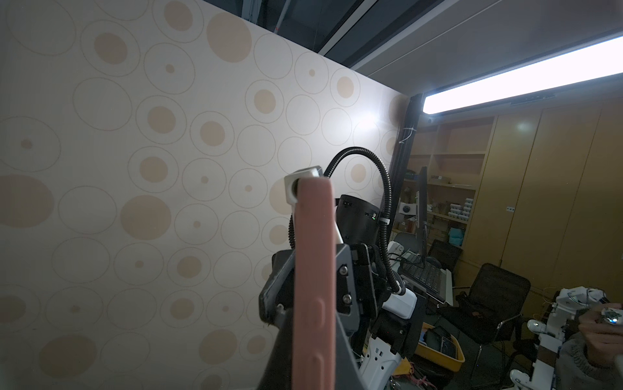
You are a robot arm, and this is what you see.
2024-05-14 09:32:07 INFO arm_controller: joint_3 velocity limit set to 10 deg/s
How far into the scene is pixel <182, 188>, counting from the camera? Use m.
0.6

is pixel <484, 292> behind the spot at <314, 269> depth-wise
yes

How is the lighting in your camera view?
The room is rather dim, with a bright tube-like light glowing at the upper right.

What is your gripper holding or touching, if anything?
A long pinkish object

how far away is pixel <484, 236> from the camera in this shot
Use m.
2.9

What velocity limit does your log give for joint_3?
The log gives a velocity limit of 10 deg/s for joint_3.

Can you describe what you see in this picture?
A tall pinkish object stands upright in front of black gripper parts and a robot arm, with a circle-patterned wall on the left and shelves, cabinets and a black chair on the right.

